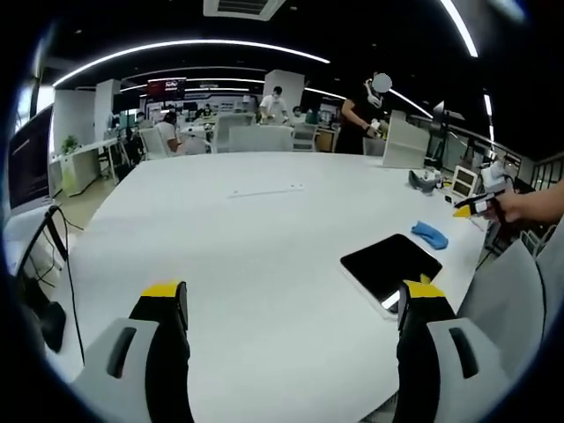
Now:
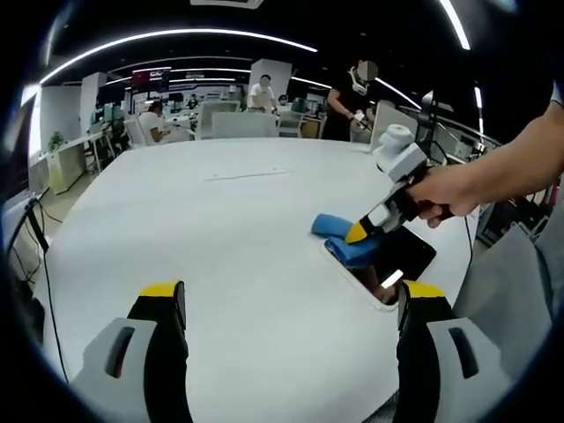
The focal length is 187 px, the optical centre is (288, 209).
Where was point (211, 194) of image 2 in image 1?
[233, 210]
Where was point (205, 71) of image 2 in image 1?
[219, 81]
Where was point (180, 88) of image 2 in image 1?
[194, 97]
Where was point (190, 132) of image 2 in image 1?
[206, 143]
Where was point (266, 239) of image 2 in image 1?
[287, 254]
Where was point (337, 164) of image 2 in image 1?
[351, 179]
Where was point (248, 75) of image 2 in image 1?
[262, 85]
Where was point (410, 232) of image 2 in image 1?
[417, 246]
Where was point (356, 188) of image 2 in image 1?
[369, 204]
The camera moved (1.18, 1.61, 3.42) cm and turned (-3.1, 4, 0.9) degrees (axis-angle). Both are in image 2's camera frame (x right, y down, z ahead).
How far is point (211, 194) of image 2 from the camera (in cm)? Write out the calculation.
Match in image 1: (233, 210)
Lens distortion: small
Corrected for the turn = (233, 210) rotated by (3.1, -4, -0.9) degrees = (218, 201)
Parallax in x = 218 − 211 = 7 px, too small to triangulate
Estimated depth ≈ 44.6 cm
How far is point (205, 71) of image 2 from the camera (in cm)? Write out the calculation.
Match in image 1: (219, 81)
Lens distortion: too large to triangulate
Estimated depth ≈ 399.9 cm
